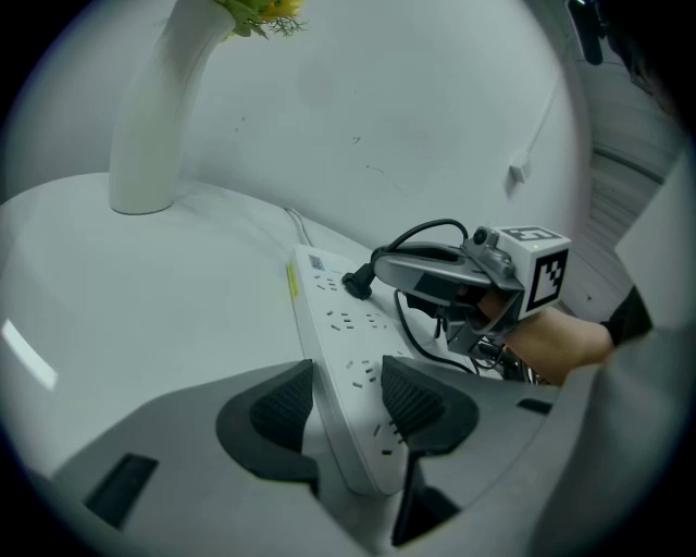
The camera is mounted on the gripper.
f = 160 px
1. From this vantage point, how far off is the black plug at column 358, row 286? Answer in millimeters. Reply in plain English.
The black plug at column 358, row 286 sits about 138 mm away.
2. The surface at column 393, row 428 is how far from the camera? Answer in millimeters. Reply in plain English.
I'd estimate 78 mm.
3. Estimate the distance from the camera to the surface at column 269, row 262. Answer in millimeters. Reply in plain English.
180 mm.
